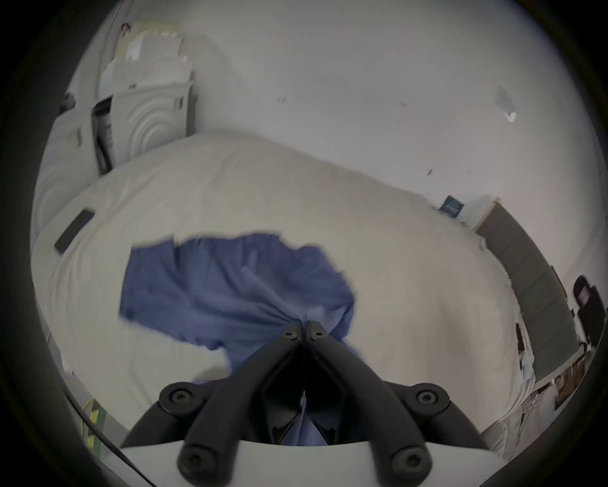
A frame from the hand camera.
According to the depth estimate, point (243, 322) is 8.9 inches from the camera.
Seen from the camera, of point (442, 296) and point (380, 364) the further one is point (442, 296).
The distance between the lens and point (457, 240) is 27.1 inches.
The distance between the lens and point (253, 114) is 35.0 inches.
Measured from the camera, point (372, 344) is 10.8 inches away.
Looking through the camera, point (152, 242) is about 11.3 inches away.
